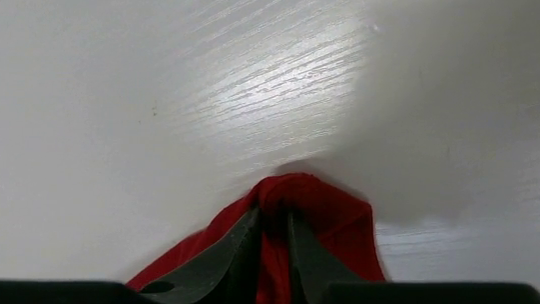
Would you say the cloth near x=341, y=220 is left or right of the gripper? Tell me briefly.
I'd say right.

